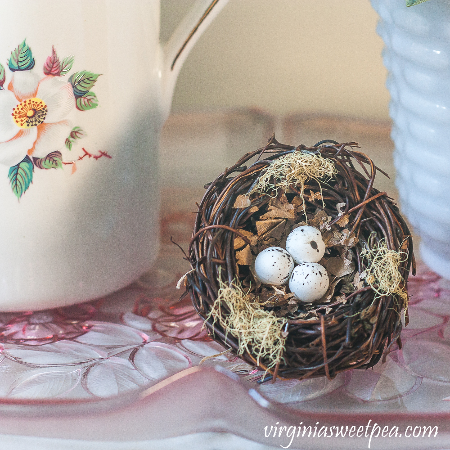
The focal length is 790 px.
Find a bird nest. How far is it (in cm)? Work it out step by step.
Location: (345, 259)
Edges: (268, 142), (335, 375)
Size in pixels = sqrt((335 - 268)^2 + (375 - 142)^2) = 242 px
True size ≈ 7.8 cm
Depth = focal length * true size / size in pixels = 790 * 7.8 / 242 = 25.5 cm
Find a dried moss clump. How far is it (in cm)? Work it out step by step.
Location: (249, 323)
Edges: (218, 290), (281, 358)
Size in pixels = sqrt((281 - 218)^2 + (358 - 290)^2) = 93 px
True size ≈ 2.8 cm
Depth = focal length * true size / size in pixels = 790 * 2.8 / 93 = 23.8 cm
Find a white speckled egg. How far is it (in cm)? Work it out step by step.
Location: (309, 281)
Edges: (296, 297), (321, 266)
Size in pixels = sqrt((321 - 296)^2 + (297 - 266)^2) = 40 px
True size ≈ 1.3 cm
Depth = focal length * true size / size in pixels = 790 * 1.3 / 40 = 25.7 cm
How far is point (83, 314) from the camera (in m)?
0.31
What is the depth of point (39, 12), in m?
0.25
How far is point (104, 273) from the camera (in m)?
0.30
